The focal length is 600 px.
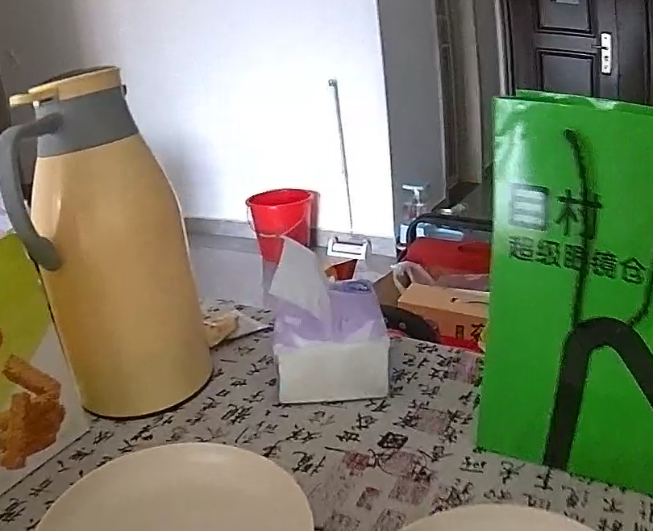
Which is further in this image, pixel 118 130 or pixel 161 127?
pixel 161 127

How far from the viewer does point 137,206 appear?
19.64 inches

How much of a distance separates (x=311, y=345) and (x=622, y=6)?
184.14 inches

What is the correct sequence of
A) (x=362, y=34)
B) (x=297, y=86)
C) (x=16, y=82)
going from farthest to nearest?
(x=16, y=82), (x=297, y=86), (x=362, y=34)

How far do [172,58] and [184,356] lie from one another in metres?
3.008

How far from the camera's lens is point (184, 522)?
40.9cm

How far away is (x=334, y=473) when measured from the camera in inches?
18.04

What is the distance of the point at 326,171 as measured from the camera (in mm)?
3067

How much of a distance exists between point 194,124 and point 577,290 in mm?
3168

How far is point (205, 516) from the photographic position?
41.6 centimetres

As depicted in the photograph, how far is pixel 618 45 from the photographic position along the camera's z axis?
4.093m

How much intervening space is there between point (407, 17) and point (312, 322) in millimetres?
2761

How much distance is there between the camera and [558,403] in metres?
0.431

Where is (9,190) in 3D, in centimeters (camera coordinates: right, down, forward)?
(-24.6, -7.1, 42.9)

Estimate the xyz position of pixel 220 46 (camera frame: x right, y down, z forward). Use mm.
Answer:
(-517, -1192, 3028)

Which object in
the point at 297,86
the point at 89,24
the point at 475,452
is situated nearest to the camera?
the point at 475,452

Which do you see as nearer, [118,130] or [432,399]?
[118,130]

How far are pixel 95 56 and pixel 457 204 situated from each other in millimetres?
2489

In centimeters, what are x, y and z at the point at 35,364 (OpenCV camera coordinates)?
(-25.0, 7.8, 47.0)

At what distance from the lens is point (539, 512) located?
36.5 centimetres

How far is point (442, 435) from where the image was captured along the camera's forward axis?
49.5 cm

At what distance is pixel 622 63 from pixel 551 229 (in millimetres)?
4624

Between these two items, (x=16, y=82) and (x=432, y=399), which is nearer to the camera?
(x=432, y=399)
